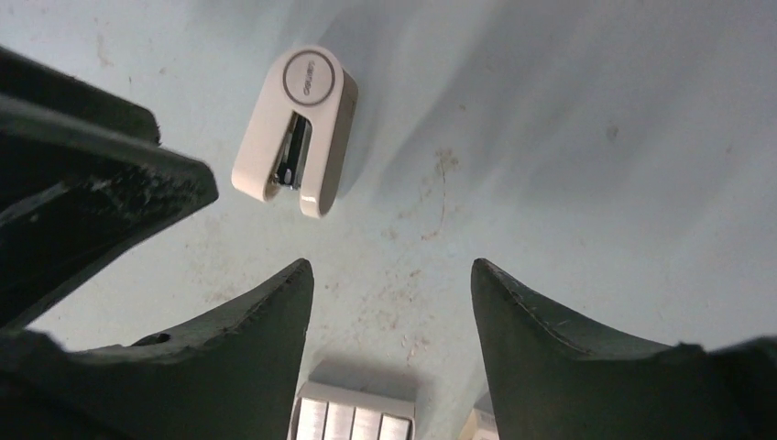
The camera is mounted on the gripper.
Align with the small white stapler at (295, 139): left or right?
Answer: left
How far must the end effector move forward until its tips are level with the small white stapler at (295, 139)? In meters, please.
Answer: 0.046 m
